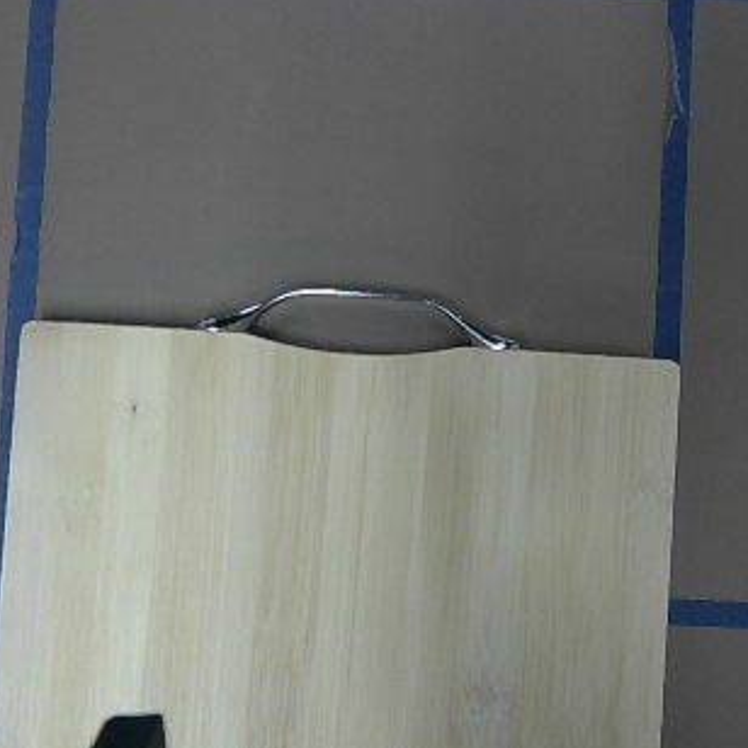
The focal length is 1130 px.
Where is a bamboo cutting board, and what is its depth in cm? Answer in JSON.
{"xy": [372, 574], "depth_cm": 41.0}
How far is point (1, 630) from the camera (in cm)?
40.6
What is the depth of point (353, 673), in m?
0.41
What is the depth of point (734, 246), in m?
0.43
